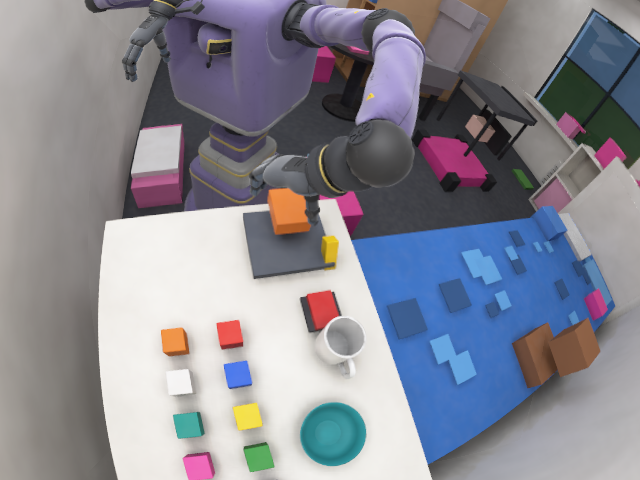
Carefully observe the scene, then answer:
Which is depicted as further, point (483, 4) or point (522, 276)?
point (483, 4)

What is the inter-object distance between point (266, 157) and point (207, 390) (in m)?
0.943

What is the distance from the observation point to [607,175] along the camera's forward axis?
142.9cm

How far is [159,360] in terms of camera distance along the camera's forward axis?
48.6cm

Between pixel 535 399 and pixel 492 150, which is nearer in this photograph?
pixel 535 399

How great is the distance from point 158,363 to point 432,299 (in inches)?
36.67

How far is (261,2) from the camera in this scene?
0.525 meters

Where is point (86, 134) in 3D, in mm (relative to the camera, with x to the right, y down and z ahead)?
(-1003, -453, 936)

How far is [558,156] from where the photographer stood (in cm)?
262.8

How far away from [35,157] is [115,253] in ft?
1.513

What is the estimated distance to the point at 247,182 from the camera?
1165 mm

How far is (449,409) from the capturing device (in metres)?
0.825

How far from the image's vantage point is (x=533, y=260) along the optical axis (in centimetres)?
133.7

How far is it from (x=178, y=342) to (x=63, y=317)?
0.607m

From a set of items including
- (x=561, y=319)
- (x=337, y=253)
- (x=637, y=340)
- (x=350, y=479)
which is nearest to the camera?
(x=350, y=479)

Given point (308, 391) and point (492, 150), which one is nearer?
point (308, 391)

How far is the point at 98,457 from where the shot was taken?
59.9 cm

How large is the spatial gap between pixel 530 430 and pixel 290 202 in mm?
1163

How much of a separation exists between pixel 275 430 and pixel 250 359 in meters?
0.149

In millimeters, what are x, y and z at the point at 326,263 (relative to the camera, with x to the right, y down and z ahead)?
(15, 54, 676)

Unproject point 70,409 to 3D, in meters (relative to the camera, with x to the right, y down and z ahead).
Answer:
(-0.755, 0.513, 0.561)

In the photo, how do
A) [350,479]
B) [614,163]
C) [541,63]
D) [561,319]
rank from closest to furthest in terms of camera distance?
[350,479], [561,319], [614,163], [541,63]

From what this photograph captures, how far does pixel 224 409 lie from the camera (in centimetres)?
47.2
